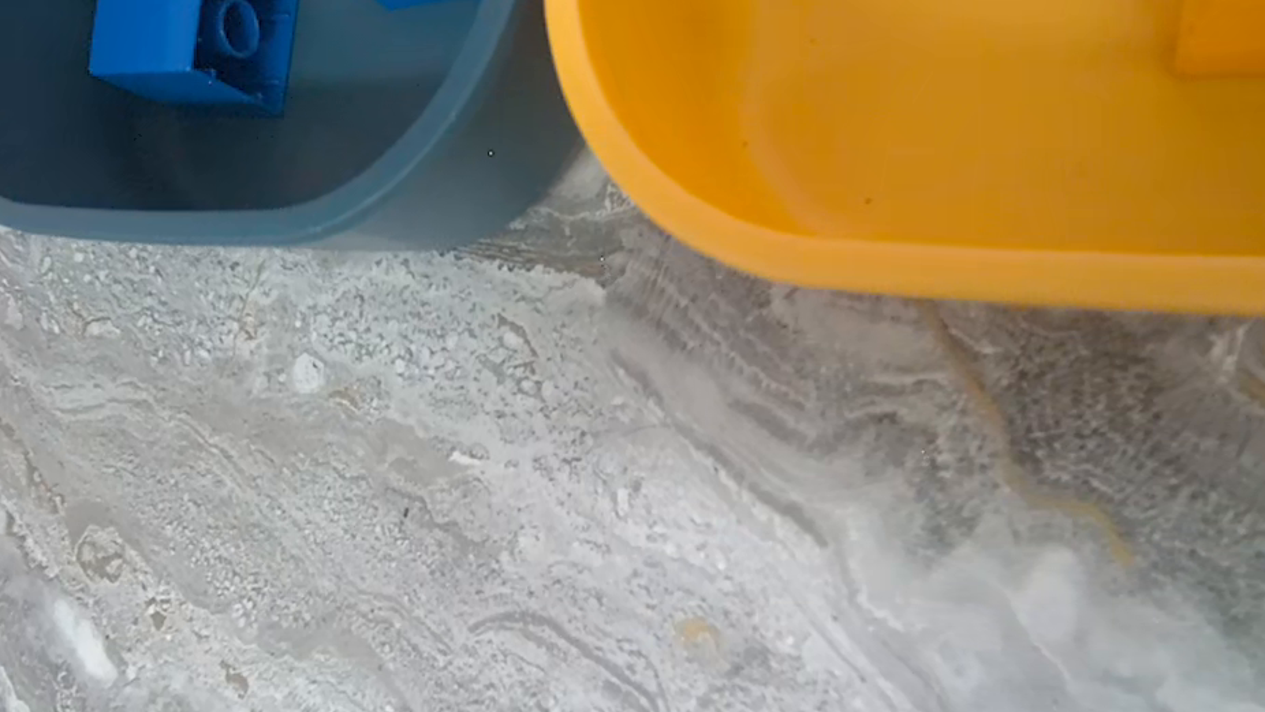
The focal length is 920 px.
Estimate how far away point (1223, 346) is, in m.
0.155
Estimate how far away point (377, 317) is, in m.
0.236
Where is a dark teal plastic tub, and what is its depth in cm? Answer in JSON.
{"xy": [420, 141], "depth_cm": 15.1}
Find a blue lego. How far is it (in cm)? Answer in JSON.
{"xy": [191, 38], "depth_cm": 22.0}
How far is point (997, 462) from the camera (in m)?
0.171
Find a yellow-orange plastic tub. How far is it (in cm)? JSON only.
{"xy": [866, 17], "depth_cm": 17.8}
